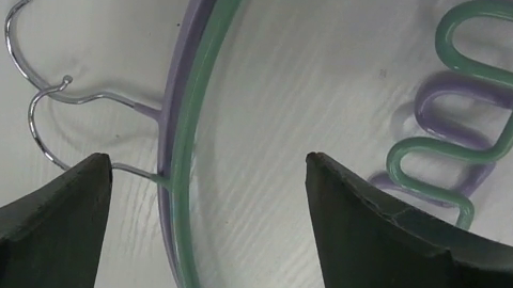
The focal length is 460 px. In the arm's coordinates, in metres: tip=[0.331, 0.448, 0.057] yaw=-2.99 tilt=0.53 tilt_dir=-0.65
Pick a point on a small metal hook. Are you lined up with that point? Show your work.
Small metal hook: at (48, 91)
Spot straight below the gripper: (251, 97)
Error right in the picture ≈ -0.098 m
Error up in the picture ≈ -0.013 m
Picture right, in the arm's axes = (cos(yaw), sin(yaw)) = (cos(-2.99), sin(-2.99)) = (-0.989, -0.151)
Picture up, in the arm's axes = (-sin(yaw), cos(yaw)) = (0.151, -0.989)
Move = error right * picture right + error up * picture up = -0.098 * (-0.989, -0.151) + (-0.013) * (0.151, -0.989) = (0.095, 0.028) m
New position = tip + move = (0.331, 0.448) + (0.095, 0.028) = (0.426, 0.476) m
Distance to move = sqrt(0.095^2 + 0.028^2) = 0.099 m
Lined up (within 0.02 m)? 0.099 >= 0.02, so no
